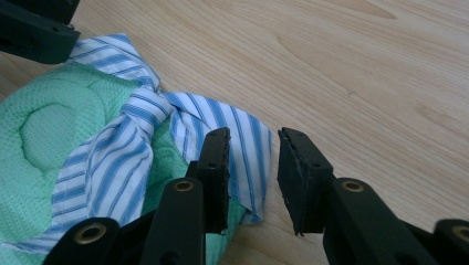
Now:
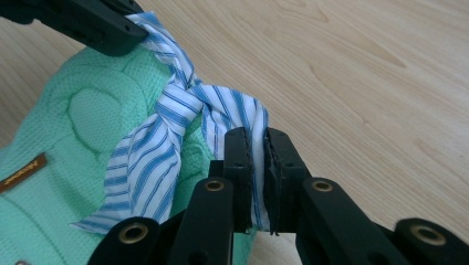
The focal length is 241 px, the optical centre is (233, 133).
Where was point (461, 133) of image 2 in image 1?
out of view
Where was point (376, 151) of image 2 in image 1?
[368, 128]
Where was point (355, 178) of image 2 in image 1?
[344, 165]
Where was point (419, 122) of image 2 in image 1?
[420, 82]
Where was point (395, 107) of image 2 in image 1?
[387, 69]
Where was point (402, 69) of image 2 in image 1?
[390, 21]
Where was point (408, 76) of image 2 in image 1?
[400, 29]
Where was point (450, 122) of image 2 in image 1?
[461, 76]
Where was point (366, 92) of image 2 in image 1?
[348, 56]
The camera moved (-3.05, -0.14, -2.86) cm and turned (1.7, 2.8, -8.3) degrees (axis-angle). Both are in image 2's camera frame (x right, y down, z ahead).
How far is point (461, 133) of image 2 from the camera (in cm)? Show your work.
Same point in image 1: out of view, so can't triangulate
Depth ≈ 16.3 cm
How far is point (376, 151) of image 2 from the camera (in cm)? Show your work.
Same point in image 1: (368, 128)
Lens distortion: small
With the camera's turn undone = (368, 128) rotated by (-1.7, -2.8, 8.3) degrees = (352, 153)
Parallax in x = 352 - 376 = -24 px
Pixels from centre = 352 - 233 = 119 px
Depth = (focal length × move right - pixels from centre × move ahead) / parallax = (241 × (-3.05) - 119 × (-2.86)) / (-24) = (-735.05 - (-340.34)) / (-24) = -394.71 / (-24) = 16.4 cm
